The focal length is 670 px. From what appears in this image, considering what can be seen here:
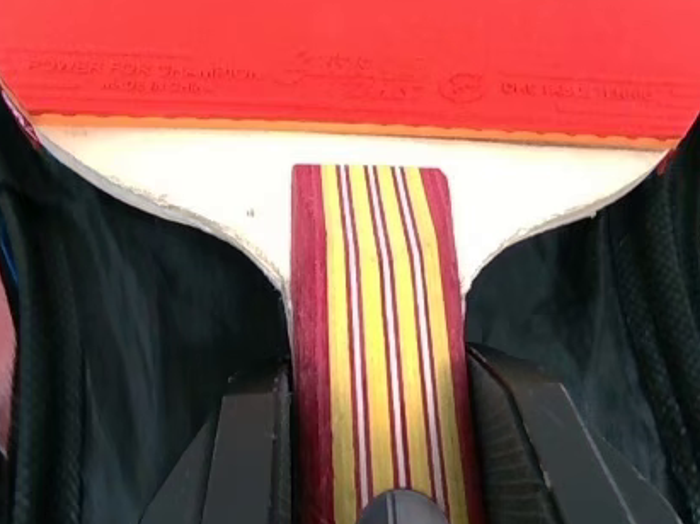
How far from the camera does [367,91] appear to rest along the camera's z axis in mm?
117

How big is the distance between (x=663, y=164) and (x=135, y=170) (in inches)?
3.69

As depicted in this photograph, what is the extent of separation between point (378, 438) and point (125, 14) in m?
0.081

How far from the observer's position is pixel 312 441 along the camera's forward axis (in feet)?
0.262

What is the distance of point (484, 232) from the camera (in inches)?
4.34

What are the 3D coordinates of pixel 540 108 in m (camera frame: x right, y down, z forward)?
(0.034, -0.027, 0.124)

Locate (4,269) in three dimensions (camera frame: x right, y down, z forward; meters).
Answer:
(-0.062, 0.001, 0.116)

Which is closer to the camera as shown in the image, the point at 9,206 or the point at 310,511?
the point at 310,511

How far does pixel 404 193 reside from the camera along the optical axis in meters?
0.108

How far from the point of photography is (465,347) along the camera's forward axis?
0.301ft

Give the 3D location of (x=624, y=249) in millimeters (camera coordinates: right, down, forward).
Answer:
(56, -2, 141)

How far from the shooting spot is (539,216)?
0.115m

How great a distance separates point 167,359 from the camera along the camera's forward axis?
0.373ft

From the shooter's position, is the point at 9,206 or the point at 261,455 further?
the point at 9,206

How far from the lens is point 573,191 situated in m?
0.119

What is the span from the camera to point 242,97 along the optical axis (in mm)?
112

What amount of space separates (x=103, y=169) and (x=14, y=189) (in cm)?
2.9

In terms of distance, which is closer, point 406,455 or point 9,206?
point 406,455
